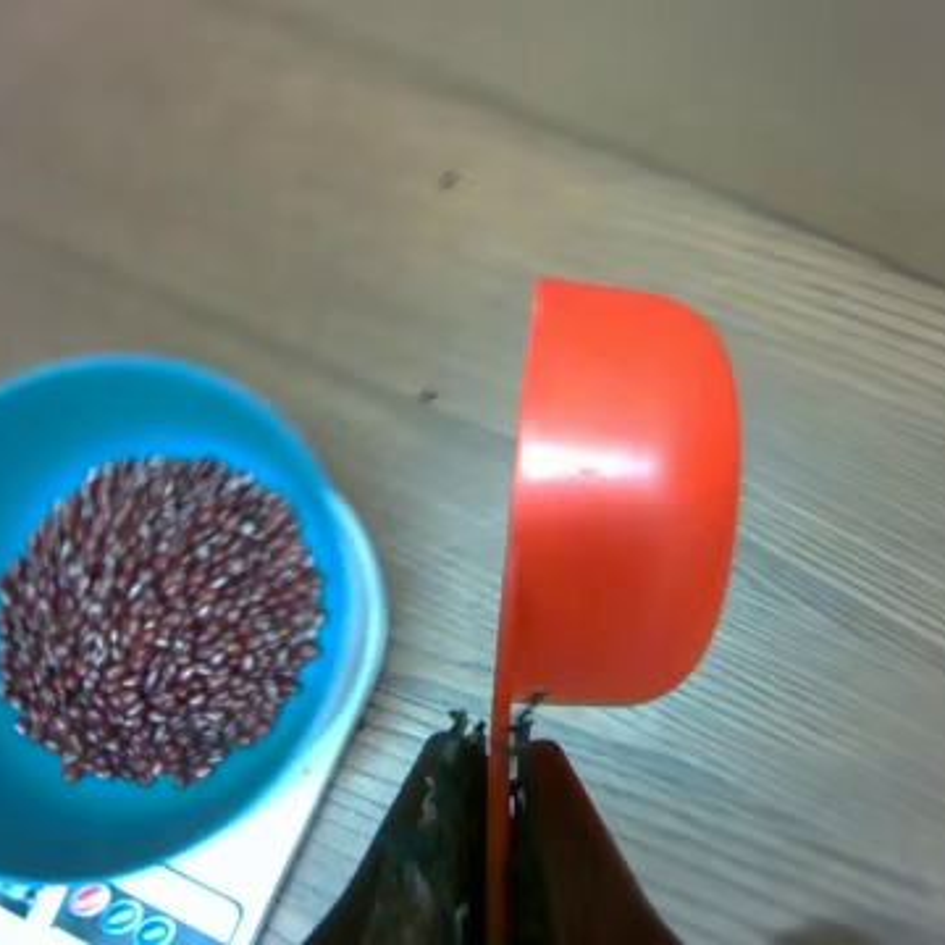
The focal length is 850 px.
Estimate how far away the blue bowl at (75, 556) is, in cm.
27.6
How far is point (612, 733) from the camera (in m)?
0.354
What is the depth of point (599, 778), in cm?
35.0
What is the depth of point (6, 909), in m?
0.324
